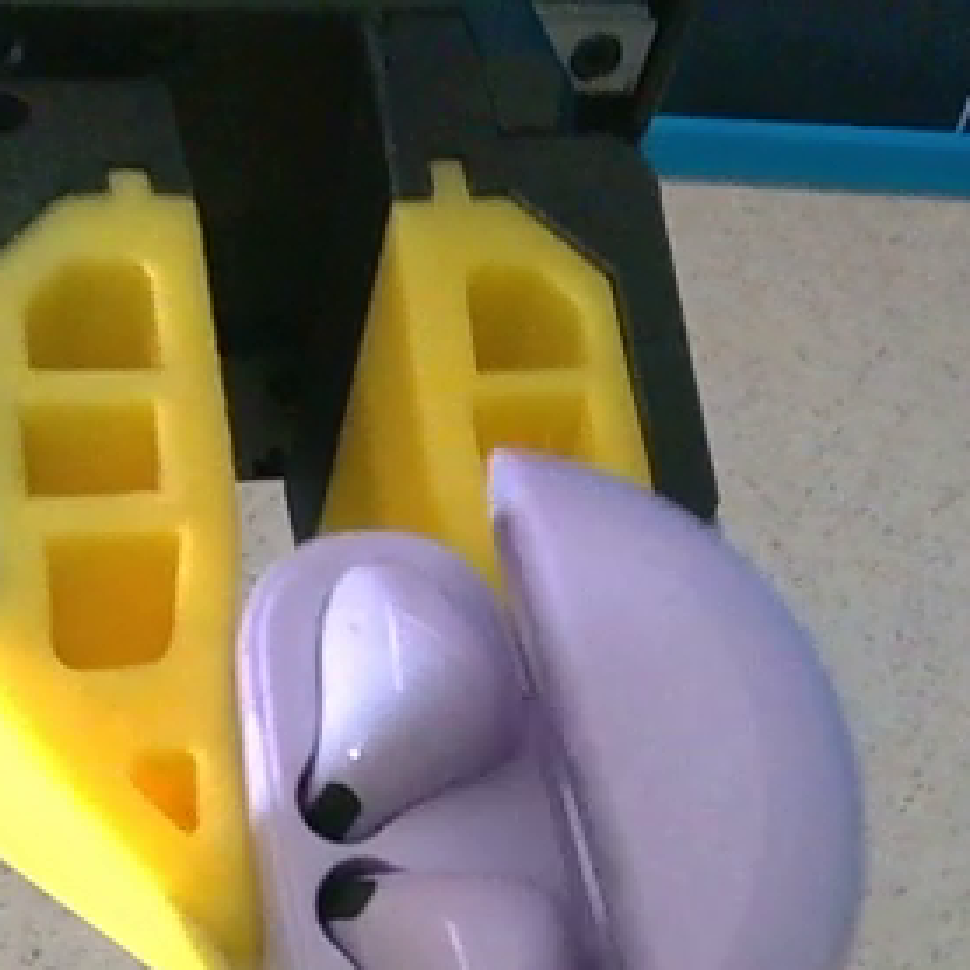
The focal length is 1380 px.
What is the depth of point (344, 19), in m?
0.132
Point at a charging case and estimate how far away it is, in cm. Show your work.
Position in the image: (677, 796)
Opposite edges: (257, 860), (858, 822)
Span in the image = √((858 - 257)² + (860 - 822)²) = 602 px
Real span ≈ 3.9 cm
Depth = focal length · real span / span in the image = 1380 · 3.9 / 602 = 8.9 cm
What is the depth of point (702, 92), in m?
0.743
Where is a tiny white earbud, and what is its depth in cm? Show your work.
Position in the image: (418, 663)
Opposite edges: (404, 808), (431, 582)
Span in the image = √((431 - 404)² + (808 - 582)²) = 228 px
Real span ≈ 1.6 cm
Depth = focal length · real span / span in the image = 1380 · 1.6 / 228 = 9.7 cm
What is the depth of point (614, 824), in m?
0.089
